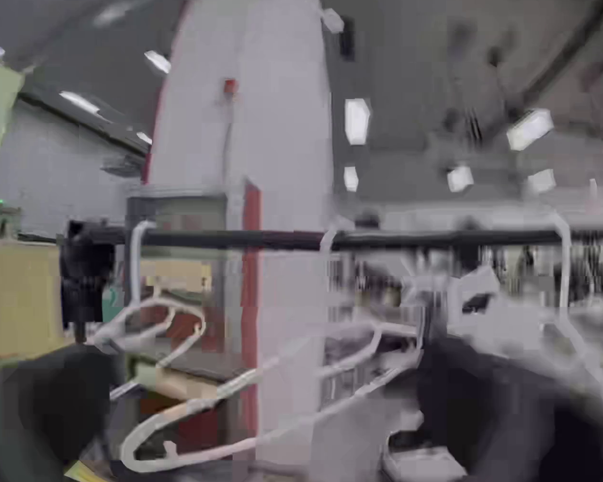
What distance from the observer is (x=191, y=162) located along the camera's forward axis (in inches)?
53.04

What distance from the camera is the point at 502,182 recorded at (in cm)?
514.6

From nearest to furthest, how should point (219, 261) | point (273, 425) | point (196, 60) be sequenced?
1. point (219, 261)
2. point (273, 425)
3. point (196, 60)

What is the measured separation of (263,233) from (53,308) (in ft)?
4.236

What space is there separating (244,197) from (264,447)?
131.6 cm

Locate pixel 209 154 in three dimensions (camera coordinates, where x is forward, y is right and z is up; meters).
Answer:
(1.333, -0.483, 0.459)

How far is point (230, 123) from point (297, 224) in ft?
2.174

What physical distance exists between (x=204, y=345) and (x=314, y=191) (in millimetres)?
843

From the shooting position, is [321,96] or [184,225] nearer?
[184,225]

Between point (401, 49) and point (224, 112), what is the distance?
336.6 cm

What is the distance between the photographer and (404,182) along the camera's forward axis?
5.596 m

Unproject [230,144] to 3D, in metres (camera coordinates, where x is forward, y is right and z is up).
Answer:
(1.319, -0.363, 0.503)

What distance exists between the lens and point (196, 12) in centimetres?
147.6

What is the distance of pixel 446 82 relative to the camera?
145.45 inches

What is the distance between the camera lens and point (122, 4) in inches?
76.43

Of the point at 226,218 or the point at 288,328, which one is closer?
the point at 226,218

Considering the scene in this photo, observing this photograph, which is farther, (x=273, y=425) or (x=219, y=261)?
(x=273, y=425)

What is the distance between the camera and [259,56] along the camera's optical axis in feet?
4.413

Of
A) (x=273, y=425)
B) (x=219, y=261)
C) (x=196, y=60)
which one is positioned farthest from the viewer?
(x=196, y=60)

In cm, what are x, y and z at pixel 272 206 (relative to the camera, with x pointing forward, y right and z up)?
(126.7, -13.4, 16.2)

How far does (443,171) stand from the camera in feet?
18.019

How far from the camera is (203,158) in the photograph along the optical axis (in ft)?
4.385

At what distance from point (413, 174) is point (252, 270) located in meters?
5.404
